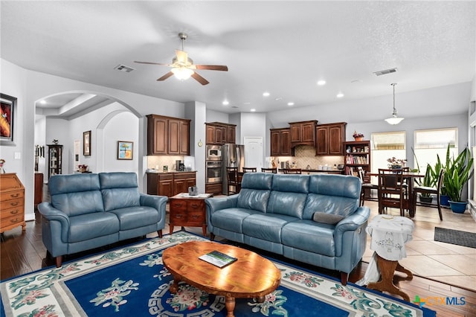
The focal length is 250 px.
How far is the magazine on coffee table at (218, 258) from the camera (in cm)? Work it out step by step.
Opposite edges: (198, 257), (237, 259)
True span ≈ 35.1 cm
Apparent span = √((237 − 198)² + (259 − 257)²) = 39 px
Distance = focal length × true span ÷ apparent span = 250 × 35.1 ÷ 39 = 225.0 cm
